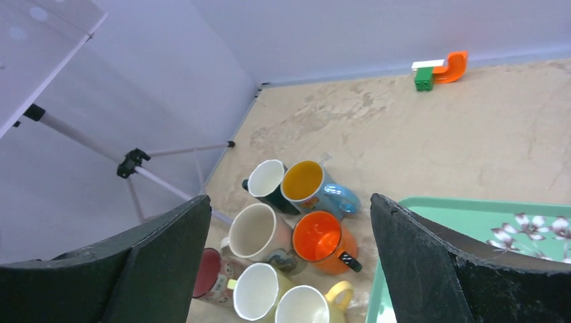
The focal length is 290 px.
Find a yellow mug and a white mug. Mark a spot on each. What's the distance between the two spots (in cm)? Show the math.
Yellow mug: pixel (306, 306), depth ≈ 42.8 cm
White mug: pixel (272, 249), depth ≈ 45.2 cm
Gap in the image plane ≈ 9.3 cm
Depth gap = 45.2 - 42.8 = 2.4 cm
Total distance = sqrt(gap in the image plane^2 + depth gap^2) = sqrt(9.3^2 + 2.4^2) = 9.6 cm
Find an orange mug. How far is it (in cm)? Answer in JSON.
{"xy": [324, 240], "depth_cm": 53.4}
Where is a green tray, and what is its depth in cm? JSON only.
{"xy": [471, 217], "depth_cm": 44.4}
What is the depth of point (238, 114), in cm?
98.3
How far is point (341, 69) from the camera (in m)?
0.798
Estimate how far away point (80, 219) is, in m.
0.659
